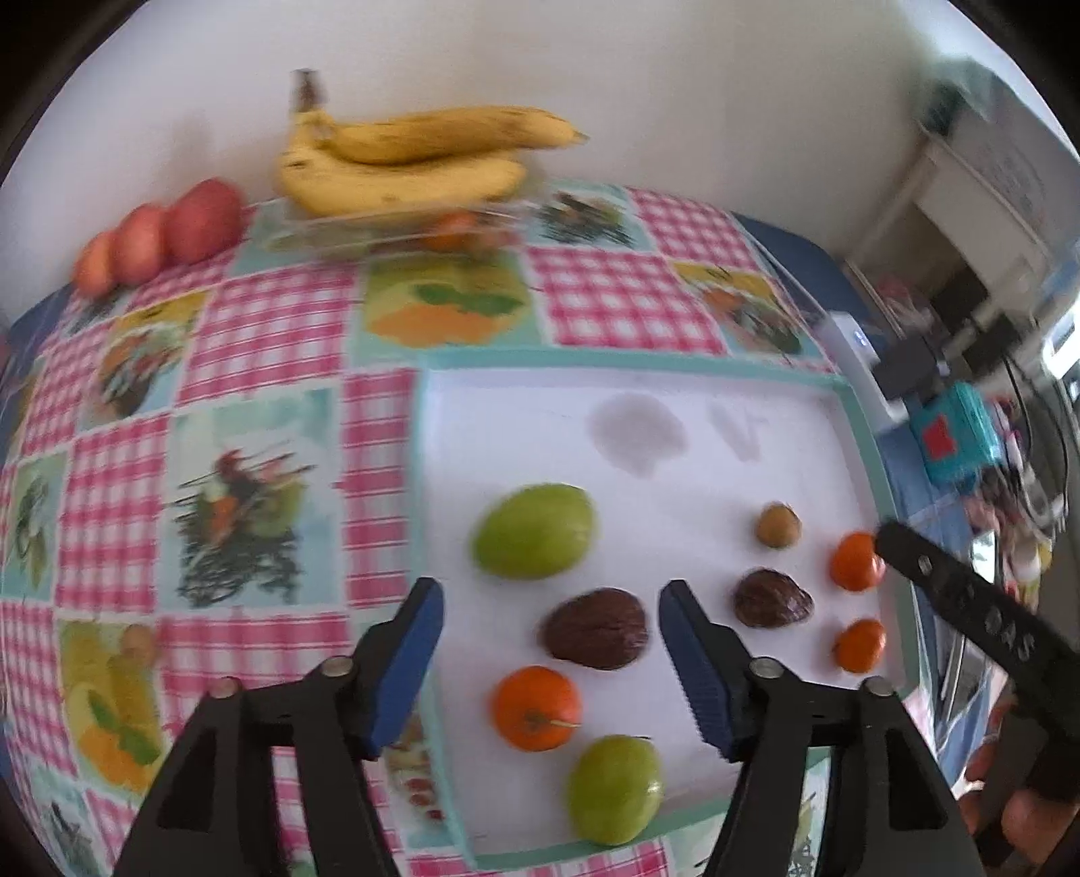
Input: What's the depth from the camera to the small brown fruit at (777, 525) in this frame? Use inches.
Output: 7.5 in
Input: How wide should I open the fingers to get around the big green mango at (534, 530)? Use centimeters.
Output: 5.1 cm
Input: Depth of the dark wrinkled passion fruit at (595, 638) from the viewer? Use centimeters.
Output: 15.2 cm
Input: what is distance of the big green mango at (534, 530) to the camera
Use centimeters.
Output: 15.5 cm
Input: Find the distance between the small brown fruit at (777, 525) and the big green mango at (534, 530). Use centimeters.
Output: 13.0 cm
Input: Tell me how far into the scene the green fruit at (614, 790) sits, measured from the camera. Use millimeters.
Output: 121 mm
